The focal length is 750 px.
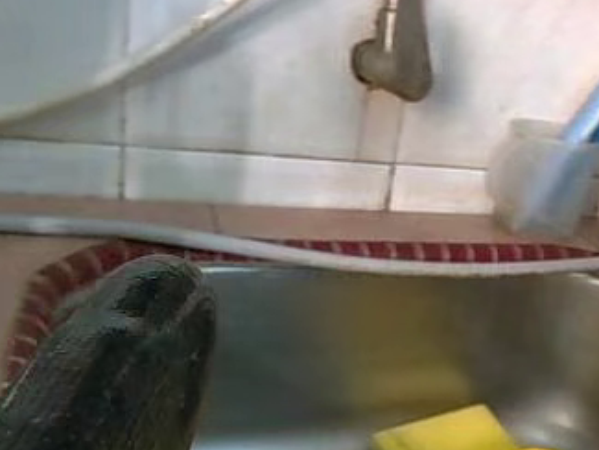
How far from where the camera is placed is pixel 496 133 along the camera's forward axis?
0.564m

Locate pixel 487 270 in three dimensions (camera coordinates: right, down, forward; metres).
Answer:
(0.128, 0.031, 0.494)

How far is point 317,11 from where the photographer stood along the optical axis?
1.637 feet

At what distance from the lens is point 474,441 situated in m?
0.501

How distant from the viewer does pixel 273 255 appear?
1.514 feet

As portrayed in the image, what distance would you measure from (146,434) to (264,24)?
0.444 metres

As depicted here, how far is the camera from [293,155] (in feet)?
1.754

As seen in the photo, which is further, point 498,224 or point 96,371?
point 498,224

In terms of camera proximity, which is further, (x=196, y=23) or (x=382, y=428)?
(x=382, y=428)

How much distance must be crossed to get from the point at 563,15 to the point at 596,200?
141 mm

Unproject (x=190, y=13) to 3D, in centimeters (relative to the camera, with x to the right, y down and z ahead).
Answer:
(-6.7, -13.3, 48.3)

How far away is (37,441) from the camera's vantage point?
0.064 meters

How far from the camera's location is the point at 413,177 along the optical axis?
0.562 m

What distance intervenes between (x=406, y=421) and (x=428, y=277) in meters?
0.113

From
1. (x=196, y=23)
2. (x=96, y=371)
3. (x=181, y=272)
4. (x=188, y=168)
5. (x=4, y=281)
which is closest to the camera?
(x=96, y=371)

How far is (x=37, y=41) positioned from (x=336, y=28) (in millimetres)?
185

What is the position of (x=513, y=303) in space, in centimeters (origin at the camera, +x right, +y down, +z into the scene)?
(15.1, 5.5, 51.1)

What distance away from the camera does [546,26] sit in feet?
1.773

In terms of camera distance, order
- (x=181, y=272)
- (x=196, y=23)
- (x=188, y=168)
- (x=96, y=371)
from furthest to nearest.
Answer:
1. (x=188, y=168)
2. (x=196, y=23)
3. (x=181, y=272)
4. (x=96, y=371)

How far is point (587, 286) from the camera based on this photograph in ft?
1.678

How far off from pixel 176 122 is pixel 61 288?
0.501 feet

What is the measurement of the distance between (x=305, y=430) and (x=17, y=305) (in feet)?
0.722

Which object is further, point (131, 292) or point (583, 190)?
point (583, 190)
